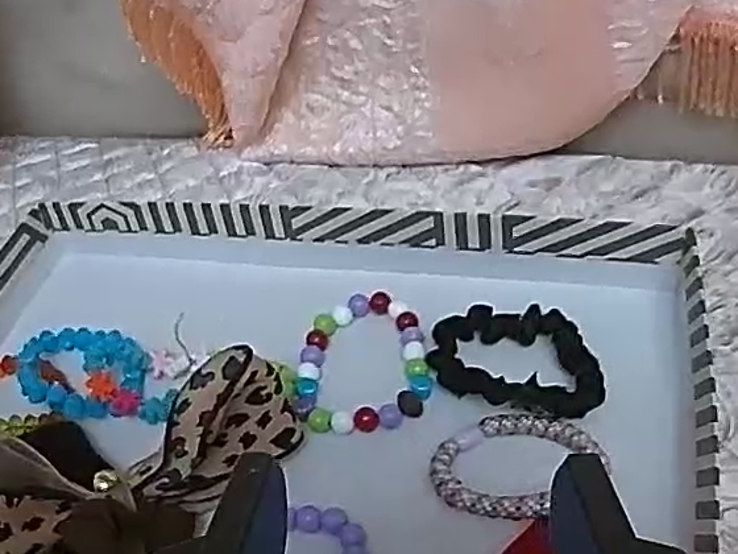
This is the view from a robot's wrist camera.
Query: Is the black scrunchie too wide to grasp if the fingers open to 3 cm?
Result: yep
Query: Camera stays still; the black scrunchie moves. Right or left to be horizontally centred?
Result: left
